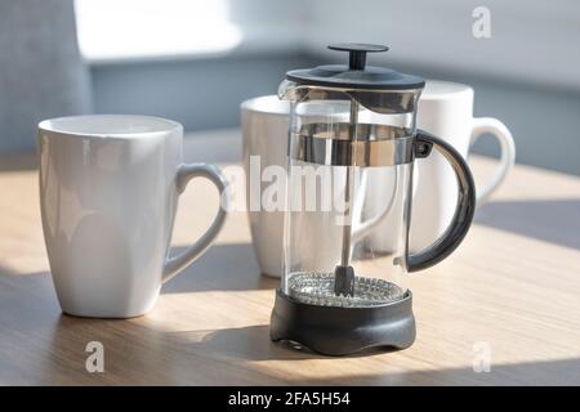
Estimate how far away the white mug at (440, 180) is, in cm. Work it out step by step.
Edges: (431, 80), (419, 250)
Actual size ≈ 11.5 cm
Size in pixels = √((431 - 419)² + (250 - 80)²) = 170 px
Focal length ≈ 1850 px
Distance from the camera = focal length × actual size / size in pixels = 1850 × 11.5 / 170 = 125.1 cm
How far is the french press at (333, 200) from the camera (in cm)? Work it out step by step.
Edges: (366, 43), (357, 354)
Actual size ≈ 18.1 cm
Size in pixels = √((366 - 357)² + (354 - 43)²) = 311 px
Distance from the camera = focal length × actual size / size in pixels = 1850 × 18.1 / 311 = 107.7 cm
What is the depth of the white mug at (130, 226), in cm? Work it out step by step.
Edges: (133, 115), (133, 317)
Actual size ≈ 11.9 cm
Size in pixels = 317 - 115 = 202 px
Distance from the camera = focal length × actual size / size in pixels = 1850 × 11.9 / 202 = 109.0 cm
